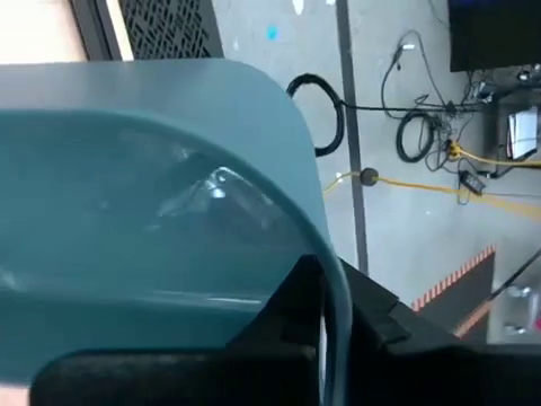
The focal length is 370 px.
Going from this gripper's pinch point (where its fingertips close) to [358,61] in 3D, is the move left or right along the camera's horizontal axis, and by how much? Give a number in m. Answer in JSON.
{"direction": "right", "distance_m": 0.373}

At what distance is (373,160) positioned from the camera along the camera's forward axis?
174.6cm

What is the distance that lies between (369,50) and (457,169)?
41.33 inches

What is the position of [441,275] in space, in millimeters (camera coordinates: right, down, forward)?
(1100, 468, 2301)

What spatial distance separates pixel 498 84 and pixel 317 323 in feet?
9.092

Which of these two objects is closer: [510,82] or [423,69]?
[423,69]

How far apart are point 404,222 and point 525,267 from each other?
1.975m

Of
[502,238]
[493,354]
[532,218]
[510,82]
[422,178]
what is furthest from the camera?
[532,218]

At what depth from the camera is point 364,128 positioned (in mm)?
1663

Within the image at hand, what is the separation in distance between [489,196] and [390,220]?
1121mm

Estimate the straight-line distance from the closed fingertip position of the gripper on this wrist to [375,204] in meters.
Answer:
1.752

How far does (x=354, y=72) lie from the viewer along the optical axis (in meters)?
1.570

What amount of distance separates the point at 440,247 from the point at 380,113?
3.366 ft

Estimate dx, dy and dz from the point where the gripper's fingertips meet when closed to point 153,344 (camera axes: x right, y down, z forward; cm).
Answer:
(-6.4, 4.1, 4.8)

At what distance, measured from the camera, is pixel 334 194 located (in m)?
1.629

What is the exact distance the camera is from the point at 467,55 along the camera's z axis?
199.1 cm

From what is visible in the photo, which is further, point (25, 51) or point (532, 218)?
point (532, 218)

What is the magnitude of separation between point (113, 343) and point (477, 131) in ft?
8.448

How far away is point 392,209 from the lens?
1878mm

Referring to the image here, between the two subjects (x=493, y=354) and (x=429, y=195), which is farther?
(x=429, y=195)

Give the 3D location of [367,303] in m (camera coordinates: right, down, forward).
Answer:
(0.020, 0.020, 0.073)

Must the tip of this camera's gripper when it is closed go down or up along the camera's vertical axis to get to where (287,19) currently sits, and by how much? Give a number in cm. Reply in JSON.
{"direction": "up", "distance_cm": 68.9}

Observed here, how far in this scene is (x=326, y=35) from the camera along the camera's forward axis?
1442 mm

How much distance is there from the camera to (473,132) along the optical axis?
7.356ft

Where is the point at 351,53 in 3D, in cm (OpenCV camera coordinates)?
(34.5, -63.5, 154.1)

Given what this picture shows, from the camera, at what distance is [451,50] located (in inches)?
79.09

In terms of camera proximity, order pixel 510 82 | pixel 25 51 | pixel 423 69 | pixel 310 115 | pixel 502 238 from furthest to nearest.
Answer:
pixel 502 238 > pixel 510 82 > pixel 423 69 > pixel 310 115 > pixel 25 51
